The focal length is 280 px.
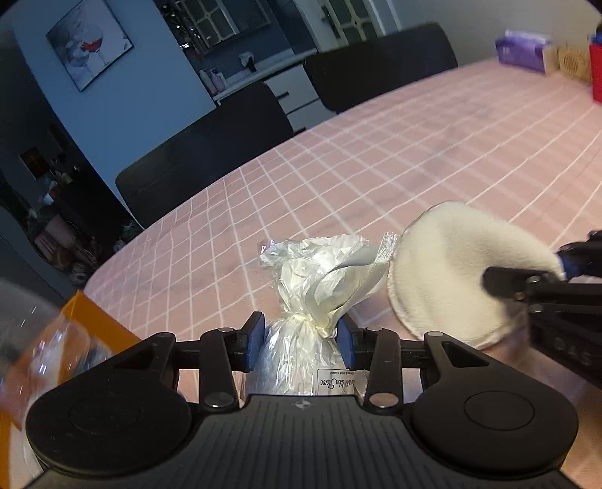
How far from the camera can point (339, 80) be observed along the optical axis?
578 millimetres

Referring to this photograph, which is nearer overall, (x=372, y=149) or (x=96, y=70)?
(x=372, y=149)

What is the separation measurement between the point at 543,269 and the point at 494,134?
274mm

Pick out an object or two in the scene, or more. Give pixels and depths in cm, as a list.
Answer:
- tied cellophane bag [301,331]: 12.9 cm

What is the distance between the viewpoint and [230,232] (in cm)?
37.5

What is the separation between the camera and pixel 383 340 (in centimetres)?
9.4

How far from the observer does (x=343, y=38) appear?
1414mm

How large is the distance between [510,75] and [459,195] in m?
0.48

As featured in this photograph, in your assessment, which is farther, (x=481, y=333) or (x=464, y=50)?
(x=464, y=50)

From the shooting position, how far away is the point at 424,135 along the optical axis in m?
0.35

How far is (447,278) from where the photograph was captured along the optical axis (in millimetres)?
177

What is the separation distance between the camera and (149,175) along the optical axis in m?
0.55

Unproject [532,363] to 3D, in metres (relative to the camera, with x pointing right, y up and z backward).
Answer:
(0.146, -0.073, -0.125)

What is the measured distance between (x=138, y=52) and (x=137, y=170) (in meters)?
1.35

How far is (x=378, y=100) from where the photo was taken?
51.4cm

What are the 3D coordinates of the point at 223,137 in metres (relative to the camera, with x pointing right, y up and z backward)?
(-0.178, 0.245, -0.556)

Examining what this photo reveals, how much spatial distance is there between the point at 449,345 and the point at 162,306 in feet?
1.12

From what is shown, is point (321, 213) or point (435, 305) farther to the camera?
point (321, 213)
